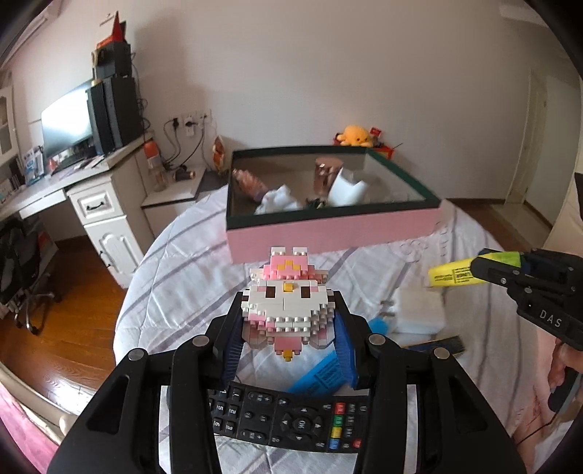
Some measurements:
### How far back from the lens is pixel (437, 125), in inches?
50.4

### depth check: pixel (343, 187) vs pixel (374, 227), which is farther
pixel (343, 187)

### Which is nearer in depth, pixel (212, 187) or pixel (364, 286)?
pixel (364, 286)

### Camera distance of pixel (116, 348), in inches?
6.0

